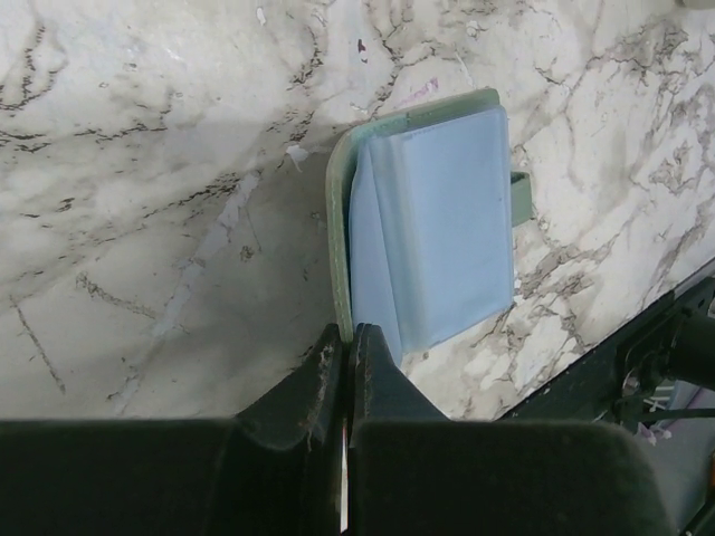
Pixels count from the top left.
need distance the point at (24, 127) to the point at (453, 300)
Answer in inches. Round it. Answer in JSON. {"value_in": 6}
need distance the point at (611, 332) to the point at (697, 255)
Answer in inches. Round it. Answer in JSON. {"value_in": 6}
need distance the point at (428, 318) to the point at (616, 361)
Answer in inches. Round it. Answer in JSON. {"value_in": 10}
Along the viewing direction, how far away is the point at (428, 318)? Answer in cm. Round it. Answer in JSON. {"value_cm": 21}
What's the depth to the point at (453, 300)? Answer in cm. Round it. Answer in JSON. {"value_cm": 22}
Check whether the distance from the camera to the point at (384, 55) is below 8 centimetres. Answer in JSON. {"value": false}
